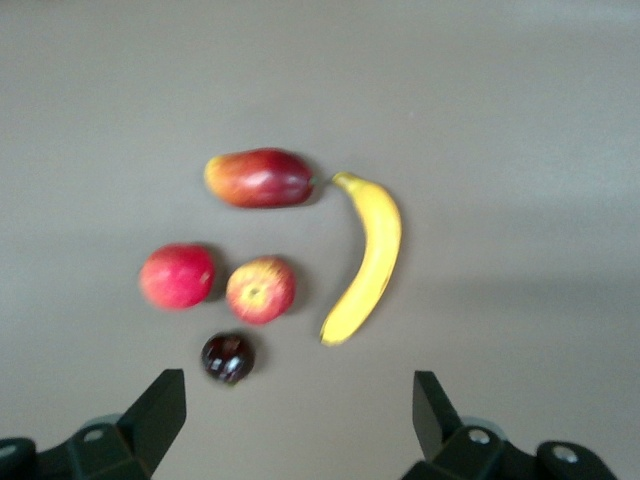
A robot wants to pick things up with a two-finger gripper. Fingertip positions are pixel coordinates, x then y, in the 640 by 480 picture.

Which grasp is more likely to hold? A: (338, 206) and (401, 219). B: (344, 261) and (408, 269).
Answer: B

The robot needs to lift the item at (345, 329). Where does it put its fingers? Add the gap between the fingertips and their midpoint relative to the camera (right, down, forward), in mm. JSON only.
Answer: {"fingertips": [[351, 258], [405, 263]], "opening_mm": 60, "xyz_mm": [61, 18, 432]}

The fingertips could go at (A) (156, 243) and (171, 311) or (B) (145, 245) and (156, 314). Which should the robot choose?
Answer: A

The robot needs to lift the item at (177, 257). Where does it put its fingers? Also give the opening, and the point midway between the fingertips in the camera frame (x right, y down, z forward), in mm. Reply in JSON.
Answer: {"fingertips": [[166, 238], [193, 312]], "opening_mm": 90, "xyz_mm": [-164, 36, 442]}

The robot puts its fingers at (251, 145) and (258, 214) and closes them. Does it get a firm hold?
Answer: Yes

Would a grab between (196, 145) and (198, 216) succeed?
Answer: No

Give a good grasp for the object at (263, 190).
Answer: [[260, 141], [262, 216]]

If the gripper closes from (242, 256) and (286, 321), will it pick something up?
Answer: Yes

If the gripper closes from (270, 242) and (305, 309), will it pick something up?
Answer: No

